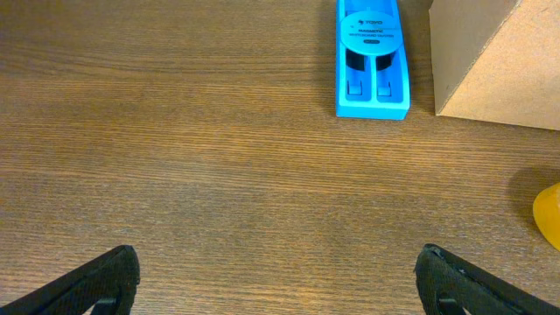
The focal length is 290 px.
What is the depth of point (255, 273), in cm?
17.7
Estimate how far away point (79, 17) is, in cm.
31.1
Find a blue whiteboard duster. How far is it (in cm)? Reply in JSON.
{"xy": [372, 66], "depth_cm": 22.2}
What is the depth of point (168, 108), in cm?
24.3
